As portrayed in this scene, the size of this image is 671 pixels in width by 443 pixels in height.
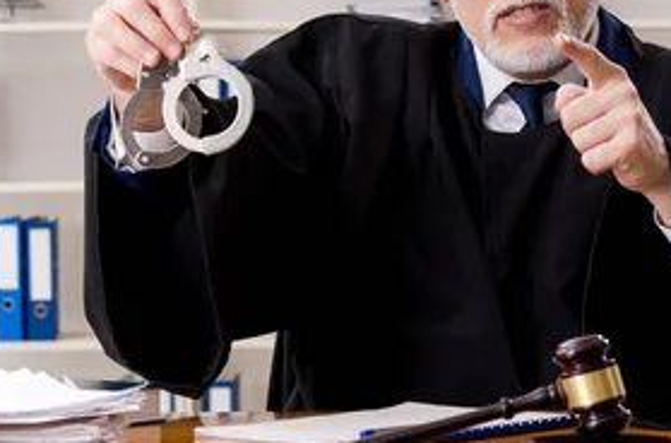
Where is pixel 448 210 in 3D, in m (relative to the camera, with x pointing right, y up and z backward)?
(0.14, 0.01, -2.20)

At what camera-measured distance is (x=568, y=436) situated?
143cm

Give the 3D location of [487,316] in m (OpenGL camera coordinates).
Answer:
(0.18, -0.11, -2.12)

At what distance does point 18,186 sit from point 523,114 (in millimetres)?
2310

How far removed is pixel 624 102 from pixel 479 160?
21.5 inches

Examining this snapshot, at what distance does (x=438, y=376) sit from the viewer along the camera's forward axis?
6.99 feet

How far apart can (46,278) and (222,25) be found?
0.75 meters

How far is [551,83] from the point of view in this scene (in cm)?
229

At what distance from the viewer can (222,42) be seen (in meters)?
4.71

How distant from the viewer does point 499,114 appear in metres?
2.28

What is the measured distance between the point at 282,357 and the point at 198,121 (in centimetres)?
48

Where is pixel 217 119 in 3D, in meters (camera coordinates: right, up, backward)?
(-0.13, 0.12, -2.01)

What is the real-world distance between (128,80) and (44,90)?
9.60 feet

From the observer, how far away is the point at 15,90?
4722 mm

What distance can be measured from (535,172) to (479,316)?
0.20 m

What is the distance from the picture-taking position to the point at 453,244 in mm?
2184

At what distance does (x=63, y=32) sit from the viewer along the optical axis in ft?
15.1

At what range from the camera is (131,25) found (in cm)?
172
